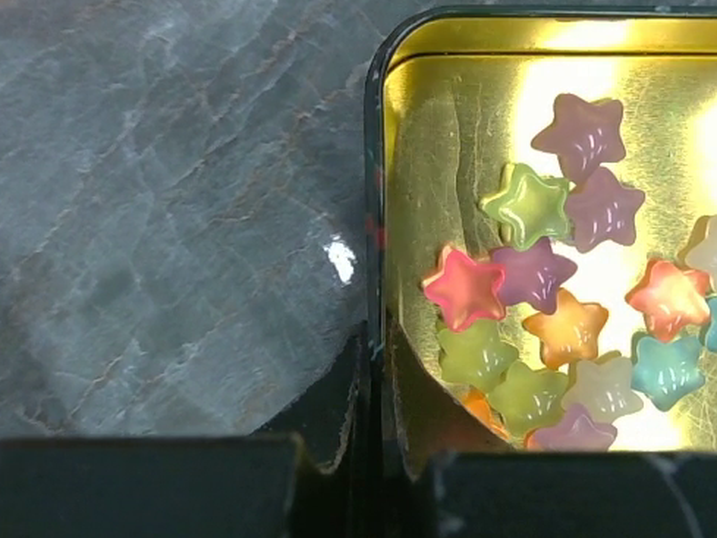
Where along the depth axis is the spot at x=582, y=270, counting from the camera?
Close to 14.9 centimeters.

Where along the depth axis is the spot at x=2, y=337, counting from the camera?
Close to 19.3 centimeters.

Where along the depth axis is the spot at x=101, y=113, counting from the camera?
Close to 17.6 centimeters.

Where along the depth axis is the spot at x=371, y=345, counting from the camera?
Close to 12.7 centimeters.

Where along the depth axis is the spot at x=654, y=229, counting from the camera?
Close to 14.8 centimeters.

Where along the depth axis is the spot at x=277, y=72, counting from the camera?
Close to 16.8 centimeters.

